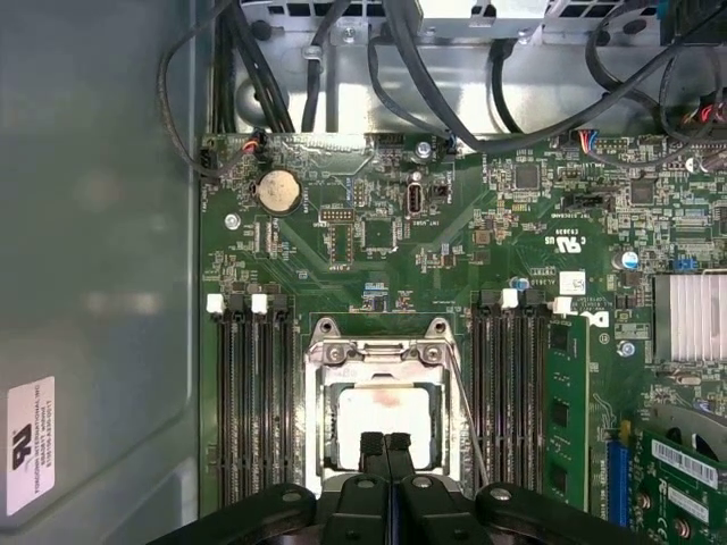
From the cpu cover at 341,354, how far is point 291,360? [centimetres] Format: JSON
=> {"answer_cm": 2.5}
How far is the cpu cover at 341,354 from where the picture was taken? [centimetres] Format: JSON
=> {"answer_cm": 21.6}
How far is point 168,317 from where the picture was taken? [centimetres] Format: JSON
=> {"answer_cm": 19.4}
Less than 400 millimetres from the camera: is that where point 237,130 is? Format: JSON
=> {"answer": true}
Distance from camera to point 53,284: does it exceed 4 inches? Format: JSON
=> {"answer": true}
